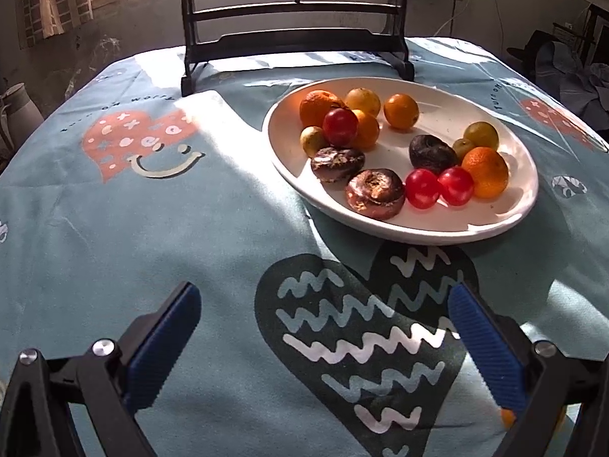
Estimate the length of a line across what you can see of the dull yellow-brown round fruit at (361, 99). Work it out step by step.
Physical span ≈ 3.7 cm
Edge pixels: (347, 95), (381, 106)
Span in the image = sqrt((381 - 347)^2 + (106 - 95)^2) = 36 px
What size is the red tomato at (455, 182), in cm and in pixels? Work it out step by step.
Physical span ≈ 3.0 cm
Edge pixels: (452, 167), (461, 205)
Span in the image = sqrt((461 - 452)^2 + (205 - 167)^2) = 39 px
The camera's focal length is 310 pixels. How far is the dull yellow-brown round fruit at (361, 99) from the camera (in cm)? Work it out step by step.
Depth = focal length * physical span / span in the image = 310 * 3.7 / 36 = 31.9 cm
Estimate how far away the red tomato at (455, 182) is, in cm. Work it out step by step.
Depth = focal length * physical span / span in the image = 310 * 3.0 / 39 = 23.8 cm
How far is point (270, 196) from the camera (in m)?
0.24
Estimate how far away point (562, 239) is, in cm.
21.3
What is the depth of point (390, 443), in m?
0.12
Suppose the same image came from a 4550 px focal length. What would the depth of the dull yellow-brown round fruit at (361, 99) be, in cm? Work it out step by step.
Depth = focal length * physical span / span in the image = 4550 * 3.7 / 36 = 467.6 cm
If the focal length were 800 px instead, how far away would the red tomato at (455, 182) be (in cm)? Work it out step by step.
Depth = focal length * physical span / span in the image = 800 * 3.0 / 39 = 61.5 cm
